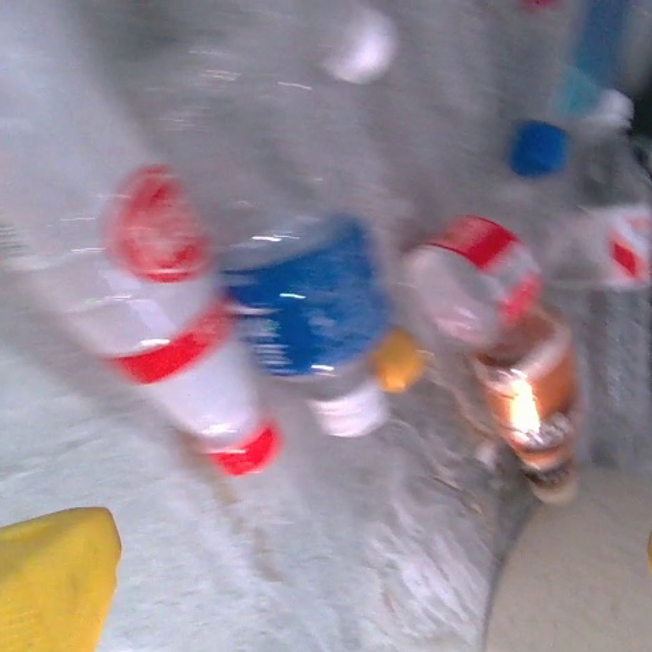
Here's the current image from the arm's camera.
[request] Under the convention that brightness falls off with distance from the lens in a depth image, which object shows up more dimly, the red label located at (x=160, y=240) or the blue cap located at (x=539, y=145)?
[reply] the blue cap
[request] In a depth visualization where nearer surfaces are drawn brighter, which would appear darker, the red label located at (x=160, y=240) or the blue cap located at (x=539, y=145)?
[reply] the blue cap
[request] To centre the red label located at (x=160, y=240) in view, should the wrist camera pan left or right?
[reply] left
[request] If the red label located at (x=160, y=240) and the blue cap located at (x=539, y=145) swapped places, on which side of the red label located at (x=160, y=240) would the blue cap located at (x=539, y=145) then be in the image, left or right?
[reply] left
